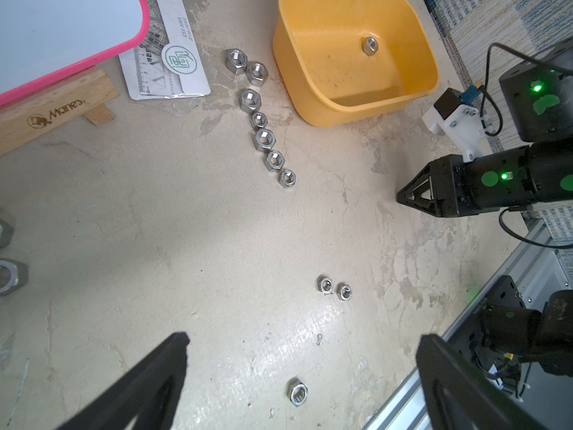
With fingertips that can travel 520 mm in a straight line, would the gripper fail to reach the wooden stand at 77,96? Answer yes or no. No
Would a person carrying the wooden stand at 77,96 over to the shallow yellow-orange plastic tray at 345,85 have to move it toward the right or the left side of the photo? Right
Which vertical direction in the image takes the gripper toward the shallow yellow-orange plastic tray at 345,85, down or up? Up
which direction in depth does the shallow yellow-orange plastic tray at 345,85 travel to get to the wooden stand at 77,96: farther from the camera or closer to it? Closer
